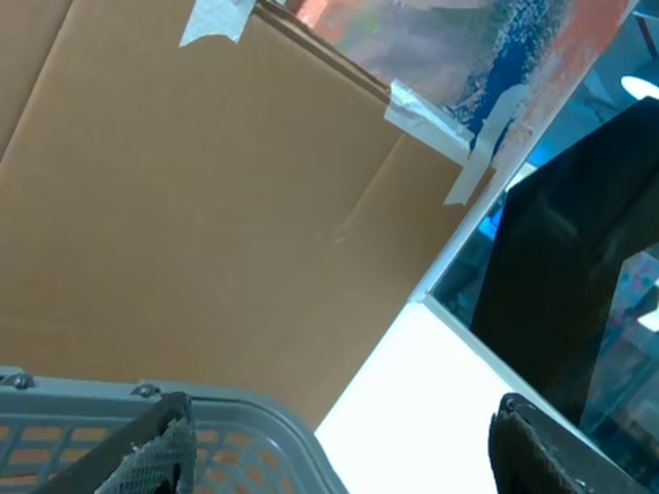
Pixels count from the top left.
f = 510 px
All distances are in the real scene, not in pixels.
Between the spot at pixel [461, 47] and the spot at pixel [518, 447], the distance is sixty-one centimetres.
The camera sees the spot at pixel [414, 250] at a depth of seventy-seven centimetres.
The depth at the spot at pixel [362, 457] is eighty-four centimetres.
Comparing how far the spot at pixel [551, 287] and the spot at pixel [461, 47] are from the camera, the farther is the spot at pixel [551, 287].
In this image, the depth of the spot at pixel [301, 85] is roughly fifty-three centimetres.
Relative to the camera, the spot at pixel [518, 447] sits at a depth of eight centimetres.
